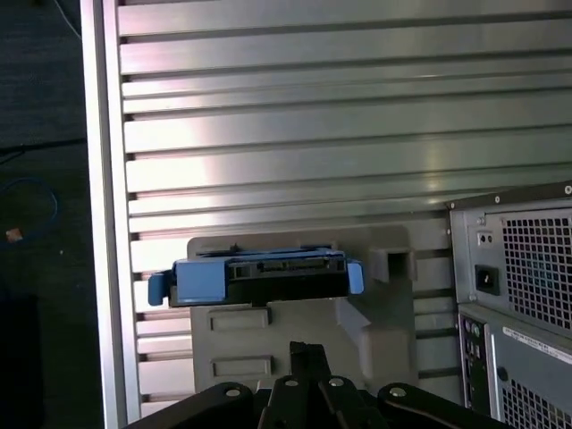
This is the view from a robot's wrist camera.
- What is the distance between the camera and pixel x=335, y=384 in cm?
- The z-distance from the camera to pixel x=335, y=384 is 11.1 cm.
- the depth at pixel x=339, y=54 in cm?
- Pixel x=339, y=54 sits 35.8 cm from the camera.
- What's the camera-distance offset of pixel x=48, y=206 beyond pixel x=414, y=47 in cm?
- The range offset of pixel x=48, y=206 beyond pixel x=414, y=47 is 78.9 cm.
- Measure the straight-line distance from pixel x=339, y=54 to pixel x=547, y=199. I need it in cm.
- Pixel x=339, y=54 and pixel x=547, y=199 are 23.4 cm apart.
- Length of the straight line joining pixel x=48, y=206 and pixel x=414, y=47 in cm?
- Measured point to point, pixel x=48, y=206 and pixel x=414, y=47 are 121.3 cm apart.
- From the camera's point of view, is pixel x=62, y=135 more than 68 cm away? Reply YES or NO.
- YES
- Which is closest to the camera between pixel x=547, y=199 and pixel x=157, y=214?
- Looking at pixel x=547, y=199 and pixel x=157, y=214, the camera sits closer to pixel x=547, y=199.
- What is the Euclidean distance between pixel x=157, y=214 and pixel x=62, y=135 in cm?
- The distance separating pixel x=157, y=214 and pixel x=62, y=135 is roughly 105.4 cm.
